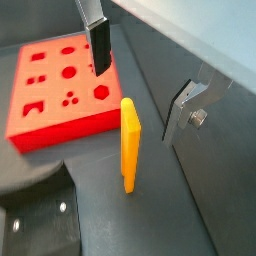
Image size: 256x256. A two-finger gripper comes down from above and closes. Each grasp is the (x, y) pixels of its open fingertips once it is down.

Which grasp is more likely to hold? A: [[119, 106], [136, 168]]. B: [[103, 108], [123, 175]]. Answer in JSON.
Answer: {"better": "A", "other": "slips"}

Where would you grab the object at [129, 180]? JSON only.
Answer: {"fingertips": [[115, 137], [143, 130]]}

